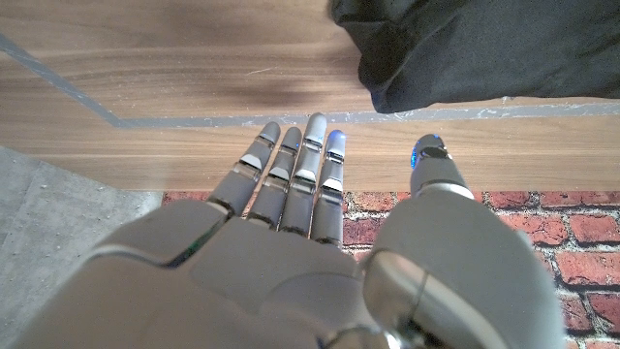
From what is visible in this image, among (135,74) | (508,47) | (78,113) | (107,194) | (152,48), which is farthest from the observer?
(107,194)

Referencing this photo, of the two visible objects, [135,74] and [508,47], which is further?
[135,74]

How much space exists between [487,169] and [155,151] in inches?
20.85

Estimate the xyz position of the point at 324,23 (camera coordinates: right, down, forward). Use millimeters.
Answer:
(7, -102, 150)

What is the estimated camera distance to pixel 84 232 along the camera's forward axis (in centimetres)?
42.0

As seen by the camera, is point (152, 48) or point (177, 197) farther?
point (177, 197)

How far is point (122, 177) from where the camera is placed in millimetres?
420

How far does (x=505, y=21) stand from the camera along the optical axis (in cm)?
12.9

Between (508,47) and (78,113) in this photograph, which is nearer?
(508,47)

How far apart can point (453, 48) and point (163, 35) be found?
0.202 meters

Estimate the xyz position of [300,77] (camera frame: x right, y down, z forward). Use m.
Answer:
(-0.012, -0.087, 0.193)

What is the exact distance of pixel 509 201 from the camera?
458mm

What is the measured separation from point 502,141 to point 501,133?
0.023 m

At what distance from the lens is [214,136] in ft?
0.921

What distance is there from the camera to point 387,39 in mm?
137

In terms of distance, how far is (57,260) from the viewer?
14.89 inches

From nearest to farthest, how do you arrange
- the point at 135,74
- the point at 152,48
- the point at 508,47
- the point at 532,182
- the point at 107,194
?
the point at 508,47 < the point at 152,48 < the point at 135,74 < the point at 532,182 < the point at 107,194

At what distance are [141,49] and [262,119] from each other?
114 mm

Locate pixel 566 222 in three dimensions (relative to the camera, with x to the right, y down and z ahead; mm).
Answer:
(511, 76, 436)

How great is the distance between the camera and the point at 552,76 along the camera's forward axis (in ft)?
0.553

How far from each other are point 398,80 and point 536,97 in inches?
5.62

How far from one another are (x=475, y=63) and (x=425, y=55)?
3.9 cm

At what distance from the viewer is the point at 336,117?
0.800ft
